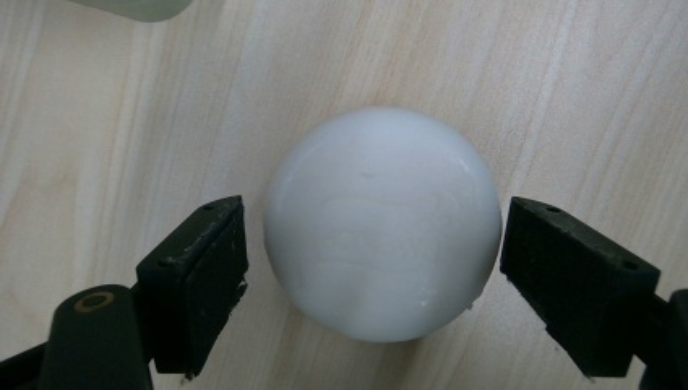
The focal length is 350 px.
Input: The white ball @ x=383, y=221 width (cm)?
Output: ~6.2 centimeters
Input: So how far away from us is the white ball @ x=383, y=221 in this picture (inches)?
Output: ~3.5 inches
